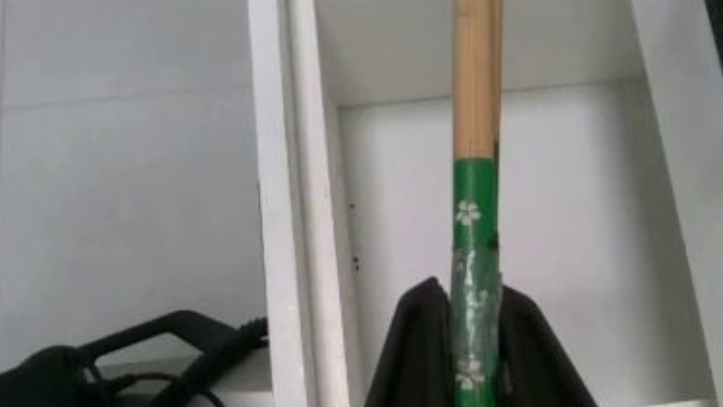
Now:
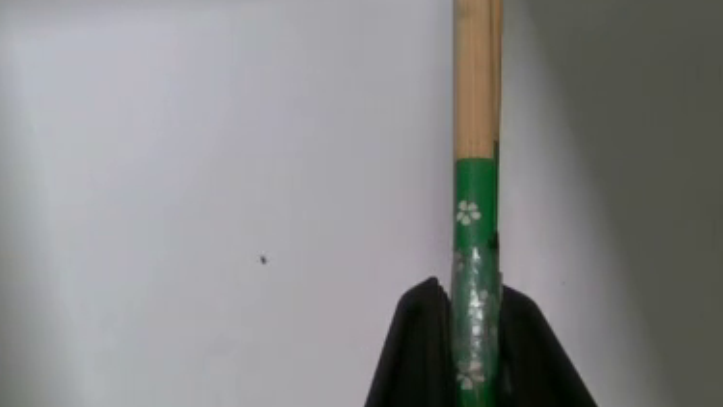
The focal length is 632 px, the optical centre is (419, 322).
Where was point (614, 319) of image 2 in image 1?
[651, 273]
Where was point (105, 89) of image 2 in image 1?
[424, 147]
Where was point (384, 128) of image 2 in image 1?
[549, 173]
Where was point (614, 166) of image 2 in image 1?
[661, 199]
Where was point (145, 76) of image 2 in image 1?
[441, 142]
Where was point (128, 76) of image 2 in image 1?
[434, 141]
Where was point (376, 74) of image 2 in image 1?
[548, 146]
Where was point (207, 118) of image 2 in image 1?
hidden
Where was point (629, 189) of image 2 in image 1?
[668, 211]
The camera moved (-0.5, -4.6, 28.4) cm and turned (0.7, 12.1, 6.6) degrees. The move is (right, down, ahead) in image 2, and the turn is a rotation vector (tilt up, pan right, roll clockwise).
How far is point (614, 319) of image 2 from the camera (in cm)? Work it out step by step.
Same point in image 1: (651, 273)
Lens distortion: small
Without the rotation = (651, 273) rotated by (-0.7, -12.1, -6.6) degrees = (502, 266)
Disparity in x = 502 - 614 = -112 px
Pixels from centre = 502 - 419 = 83 px
Depth = (focal length * move right - pixels from centre * move ahead) / disparity = (632 * (-0.5) - 83 * 28.4) / (-112) = (-316 - 2357.2) / (-112) = -2673.2 / (-112) = 23.9 cm
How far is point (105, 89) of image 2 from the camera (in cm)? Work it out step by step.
Same point in image 1: (424, 147)
Lens distortion: small
Without the rotation = (424, 147) rotated by (-0.7, -12.1, -6.6) degrees = (269, 160)
Disparity in x = 269 - 105 = 164 px
Pixels from centre = 269 - 419 = -150 px
Depth = (focal length * move right - pixels from centre * move ahead) / disparity = (632 * (-0.5) - (-150) * 28.4) / 164 = (-316 - (-4260)) / 164 = 3944 / 164 = 24.0 cm
